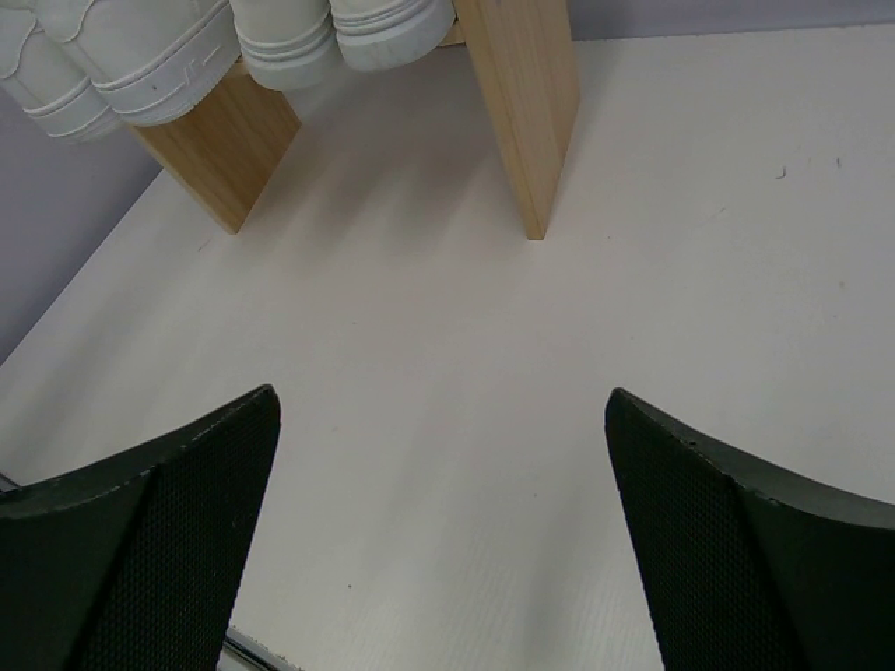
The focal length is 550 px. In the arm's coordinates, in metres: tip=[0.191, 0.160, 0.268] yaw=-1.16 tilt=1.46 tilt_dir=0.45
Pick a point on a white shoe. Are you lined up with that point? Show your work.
White shoe: pixel (383, 34)
Spot straight below the gripper: (579, 572)
Error right in the image ≈ -0.048 m
Error up in the image ≈ 0.258 m
Image right, in the arm's axes = (cos(yaw), sin(yaw)) = (cos(-1.16), sin(-1.16)) = (0.399, -0.917)
Image up, in the arm's axes = (-sin(yaw), cos(yaw)) = (0.917, 0.399)
Move = error right × image right + error up × image up = -0.048 × (0.399, -0.917) + 0.258 × (0.917, 0.399) = (0.217, 0.147) m
Goal = tip + move = (0.191, 0.160) + (0.217, 0.147) = (0.408, 0.307) m
Length of the move = √(0.217² + 0.147²) = 0.262 m
Lined up (within 0.02 m)? 0.262 ≥ 0.02, so no
